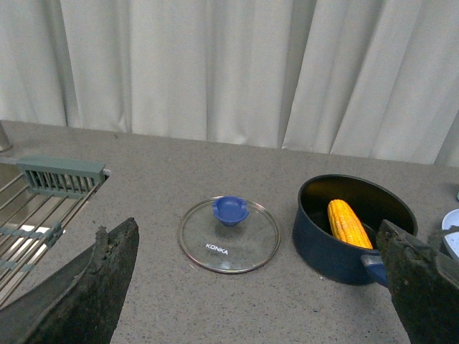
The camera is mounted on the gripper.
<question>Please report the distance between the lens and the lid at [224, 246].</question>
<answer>454 millimeters.</answer>
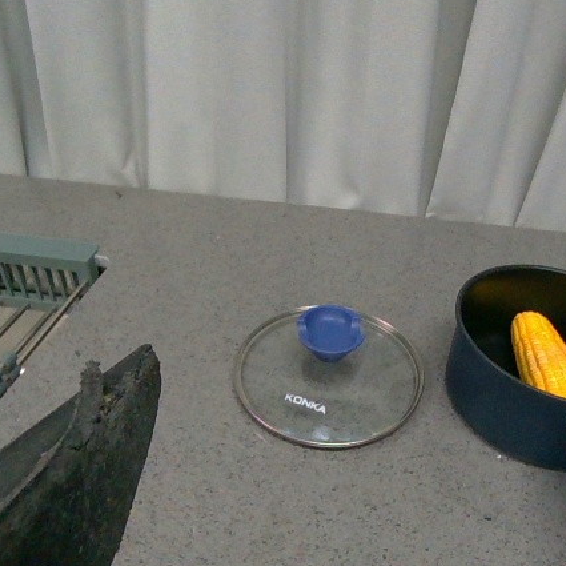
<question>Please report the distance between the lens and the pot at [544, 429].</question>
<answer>381 millimeters.</answer>
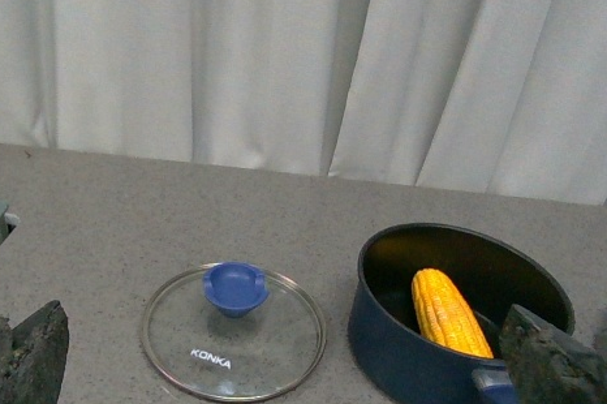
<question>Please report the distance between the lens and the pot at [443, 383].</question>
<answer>381 millimeters.</answer>
